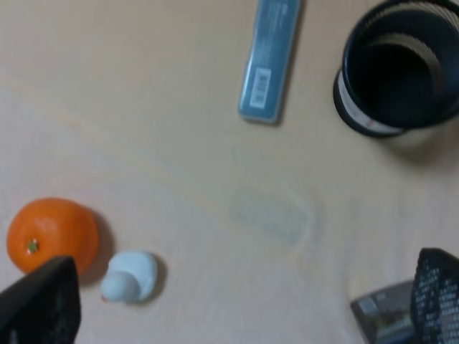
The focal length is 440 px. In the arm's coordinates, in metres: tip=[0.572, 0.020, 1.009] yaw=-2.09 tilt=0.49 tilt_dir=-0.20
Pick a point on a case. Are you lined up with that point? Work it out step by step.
Case: pixel (270, 56)
Going straight down, the gripper lands at: (273, 225)
Gap right in the image ≈ -0.001 m
Gap up in the image ≈ 0.142 m
Image right, in the arm's axes = (cos(yaw), sin(yaw)) = (cos(-2.09), sin(-2.09)) = (-0.496, -0.868)
Image up, in the arm's axes = (-sin(yaw), cos(yaw)) = (0.868, -0.496)
Move = gap right × image right + gap up × image up = -0.001 × (-0.496, -0.868) + 0.142 × (0.868, -0.496) = (0.124, -0.070) m
Target = tip + move = (0.572, 0.020) + (0.124, -0.070) = (0.696, -0.050) m
Length of the move = √(0.124² + (-0.070)²) = 0.142 m
Lined up (within 0.02 m)? 0.142 ≥ 0.02, so no
